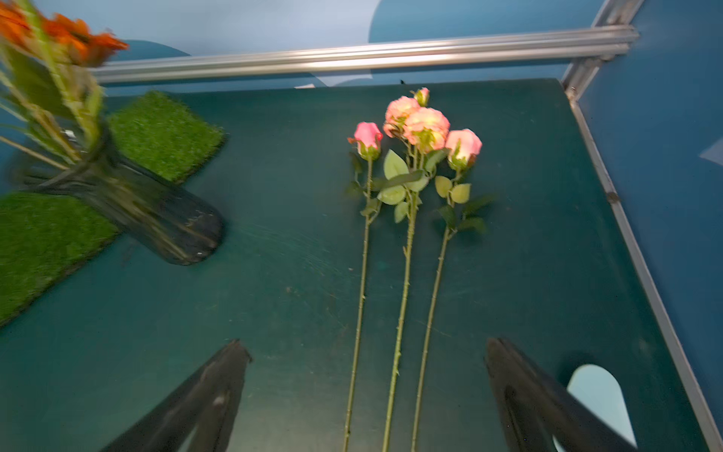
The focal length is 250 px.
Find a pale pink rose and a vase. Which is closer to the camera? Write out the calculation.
Pale pink rose: at (425, 124), depth ≈ 41.2 cm
Vase: at (151, 209), depth ≈ 33.7 cm
Compare the depths: 33.7 < 41.2
Closer to the camera: vase
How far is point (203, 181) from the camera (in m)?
0.510
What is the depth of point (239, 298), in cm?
38.6
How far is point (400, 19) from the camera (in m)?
0.444
